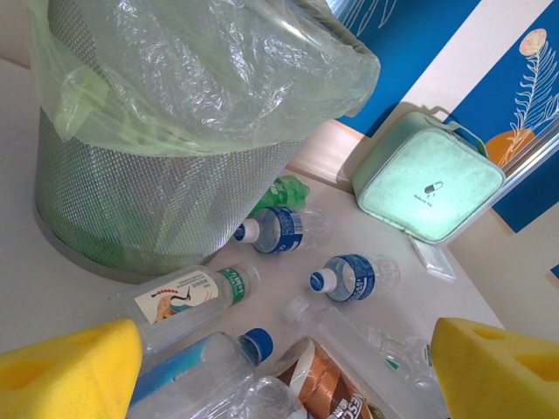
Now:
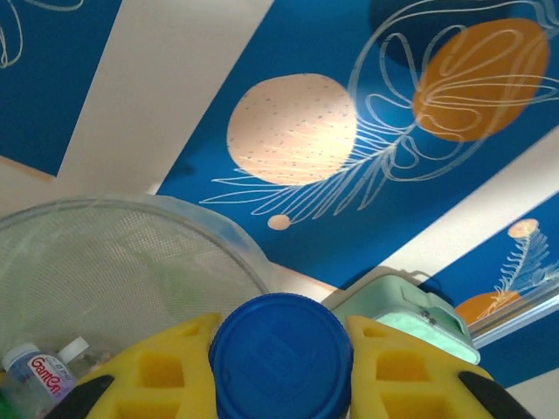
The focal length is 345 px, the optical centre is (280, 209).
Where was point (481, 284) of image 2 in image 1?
[498, 119]
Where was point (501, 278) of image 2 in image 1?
[516, 112]
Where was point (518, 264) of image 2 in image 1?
[530, 91]
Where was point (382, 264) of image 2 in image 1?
[404, 100]
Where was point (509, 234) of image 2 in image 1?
[520, 50]
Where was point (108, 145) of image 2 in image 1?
out of view
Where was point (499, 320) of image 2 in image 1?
[517, 164]
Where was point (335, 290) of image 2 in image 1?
[362, 137]
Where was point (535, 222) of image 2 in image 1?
[544, 32]
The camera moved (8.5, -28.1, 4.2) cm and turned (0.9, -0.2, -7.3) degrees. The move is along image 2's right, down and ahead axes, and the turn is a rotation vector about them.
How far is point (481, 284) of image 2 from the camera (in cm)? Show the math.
Same point in image 1: (498, 119)
Lens distortion: small
Without the rotation = (498, 119) rotated by (-0.9, 0.2, 7.3) degrees = (508, 153)
Disparity in y = 153 − 284 = -131 px
Pixels from centre = 153 − 209 = -56 px
Depth = (focal length × move down − pixels from centre × move ahead) / disparity = (345 × (-28.1) − (-56) × 4.2) / (-131) = (-9694.5 − (-235.2)) / (-131) = -9459.3 / (-131) = 72.2 cm
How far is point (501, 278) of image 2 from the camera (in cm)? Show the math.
Same point in image 1: (516, 112)
Lens distortion: small
Without the rotation = (516, 112) rotated by (-0.9, 0.2, 7.3) degrees = (527, 148)
Disparity in y = 148 − 278 = -130 px
Pixels from centre = 148 − 209 = -61 px
Depth = (focal length × move down − pixels from centre × move ahead) / disparity = (345 × (-28.1) − (-61) × 4.2) / (-130) = (-9694.5 − (-256.2)) / (-130) = -9438.3 / (-130) = 72.6 cm
